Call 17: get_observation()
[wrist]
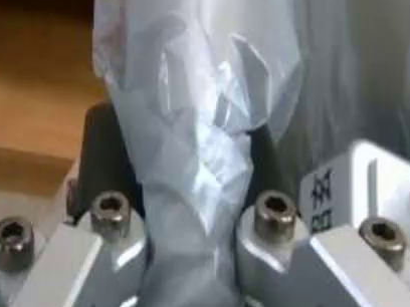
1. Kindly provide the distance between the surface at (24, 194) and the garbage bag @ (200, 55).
48.6 cm
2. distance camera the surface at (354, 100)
17.5 cm
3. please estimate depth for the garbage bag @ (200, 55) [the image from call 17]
10.0 cm
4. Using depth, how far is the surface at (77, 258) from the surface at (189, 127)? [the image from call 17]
3.1 cm
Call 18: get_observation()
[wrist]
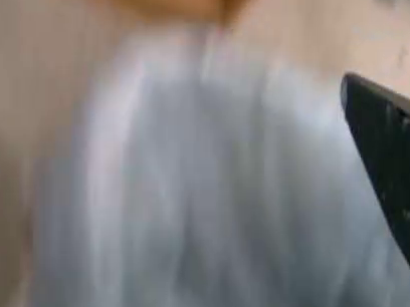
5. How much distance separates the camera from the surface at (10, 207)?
39.6 cm
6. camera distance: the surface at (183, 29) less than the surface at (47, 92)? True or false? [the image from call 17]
true
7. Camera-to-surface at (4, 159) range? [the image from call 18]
40.4 cm
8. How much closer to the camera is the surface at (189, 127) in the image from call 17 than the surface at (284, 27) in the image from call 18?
60.4 cm
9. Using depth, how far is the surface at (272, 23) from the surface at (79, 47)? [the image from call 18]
30.7 cm
